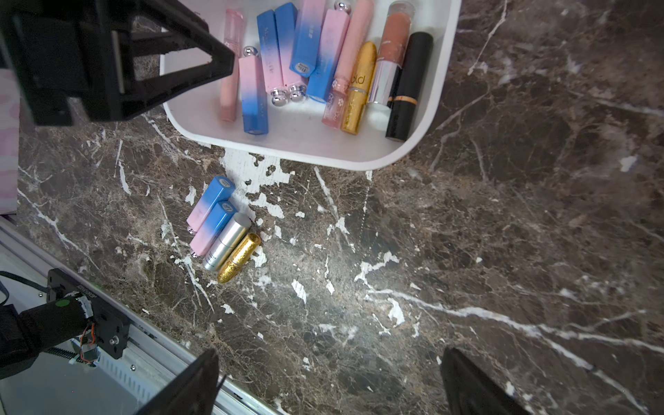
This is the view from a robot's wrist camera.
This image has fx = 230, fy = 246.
Measured against the claw, the pink gloss tube located at (233, 30) lies left.
Moving straight along its axis, the tool tip reaches the level of the pink gloss tube located at (233, 30) after twenty-four centimetres.
Seen from the camera, the gold glitter tube located at (240, 255) lies at a depth of twenty-seven centimetres.
To line up with the gold glitter tube located at (240, 255), the gripper must shift left.
